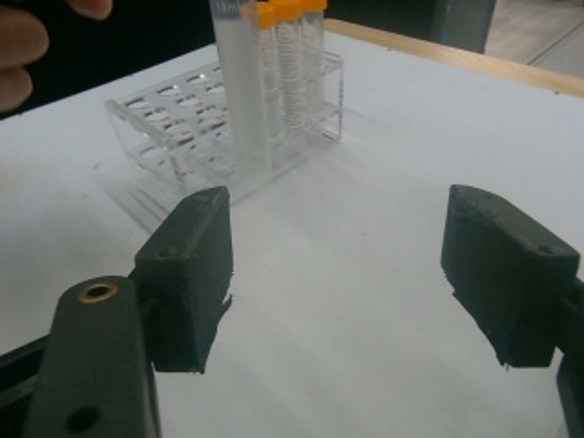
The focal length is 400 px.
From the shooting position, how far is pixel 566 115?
0.352 meters

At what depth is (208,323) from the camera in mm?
83

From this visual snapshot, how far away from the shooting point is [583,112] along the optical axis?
0.355m

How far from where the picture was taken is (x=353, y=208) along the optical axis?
0.928 ft

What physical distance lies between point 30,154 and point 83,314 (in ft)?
1.208

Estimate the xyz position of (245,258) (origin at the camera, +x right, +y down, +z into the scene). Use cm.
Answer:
(-2.9, 2.5, 25.6)

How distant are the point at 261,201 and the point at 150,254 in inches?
8.73

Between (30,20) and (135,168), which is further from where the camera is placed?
(135,168)

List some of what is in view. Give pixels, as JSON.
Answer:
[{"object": "clear rack", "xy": [188, 123]}]

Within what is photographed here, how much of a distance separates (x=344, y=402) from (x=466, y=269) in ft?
0.397

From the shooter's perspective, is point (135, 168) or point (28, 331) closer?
point (28, 331)

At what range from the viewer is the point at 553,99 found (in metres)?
0.375

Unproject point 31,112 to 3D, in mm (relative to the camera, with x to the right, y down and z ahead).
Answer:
(-273, -112, 426)

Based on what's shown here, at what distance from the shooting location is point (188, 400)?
0.192 metres

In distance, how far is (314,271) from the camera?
244mm

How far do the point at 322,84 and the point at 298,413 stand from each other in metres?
0.230

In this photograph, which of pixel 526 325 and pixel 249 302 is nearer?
pixel 526 325

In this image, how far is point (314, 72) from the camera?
0.955 feet
